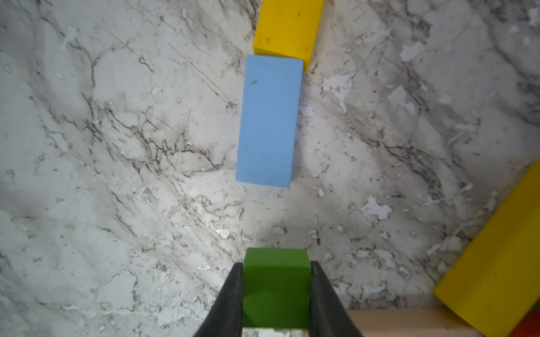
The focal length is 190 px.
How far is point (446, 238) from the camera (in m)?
0.110
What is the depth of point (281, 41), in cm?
9.4
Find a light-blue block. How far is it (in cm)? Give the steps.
Position in the image: (272, 79)
Endpoints: (241, 117), (296, 123)
Span in the image = sqrt((296 - 241)**2 + (123 - 117)**2) = 55 px
True span ~ 2.8 cm
Distance from the camera = focal length * true span / span in the image = 190 * 2.8 / 55 = 9.7 cm
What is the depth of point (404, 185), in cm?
10.9
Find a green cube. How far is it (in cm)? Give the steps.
Position in the image: (276, 269)
Endpoints: (243, 287), (309, 289)
Span in the image = sqrt((309 - 243)**2 + (289 - 287)**2) = 66 px
True span ~ 2.8 cm
Distance from the camera = focal length * true span / span in the image = 190 * 2.8 / 66 = 8.1 cm
